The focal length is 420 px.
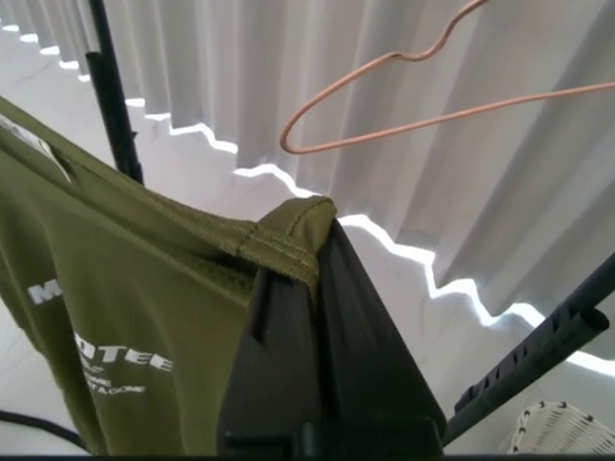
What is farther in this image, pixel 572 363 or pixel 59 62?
pixel 59 62

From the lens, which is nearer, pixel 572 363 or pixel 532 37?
pixel 532 37

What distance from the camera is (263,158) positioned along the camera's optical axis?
1605 millimetres

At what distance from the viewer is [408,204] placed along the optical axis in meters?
1.308

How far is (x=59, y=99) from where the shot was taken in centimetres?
184.1

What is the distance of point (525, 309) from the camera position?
128.5cm

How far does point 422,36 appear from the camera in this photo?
1.012 meters

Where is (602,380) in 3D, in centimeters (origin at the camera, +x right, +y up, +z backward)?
(81.8, -41.9, -122.5)

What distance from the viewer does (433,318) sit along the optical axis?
4.227 ft

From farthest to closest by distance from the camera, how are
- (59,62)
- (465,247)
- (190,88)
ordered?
(59,62)
(190,88)
(465,247)

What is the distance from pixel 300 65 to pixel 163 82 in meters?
0.731

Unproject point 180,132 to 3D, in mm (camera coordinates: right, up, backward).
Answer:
(-554, 426, -1760)

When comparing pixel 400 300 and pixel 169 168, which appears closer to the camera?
pixel 400 300

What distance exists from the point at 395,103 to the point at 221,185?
0.722 metres

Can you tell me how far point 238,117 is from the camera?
145.4cm

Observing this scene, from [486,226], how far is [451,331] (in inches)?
13.11

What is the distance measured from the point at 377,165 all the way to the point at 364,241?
0.283 m

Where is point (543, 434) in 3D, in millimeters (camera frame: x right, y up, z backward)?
(385, -335, -712)

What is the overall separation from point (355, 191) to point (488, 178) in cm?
44.0

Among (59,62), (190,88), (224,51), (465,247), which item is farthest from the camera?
(59,62)

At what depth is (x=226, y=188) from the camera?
1.558 metres

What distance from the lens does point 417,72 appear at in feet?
3.509

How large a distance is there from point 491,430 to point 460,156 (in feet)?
2.297
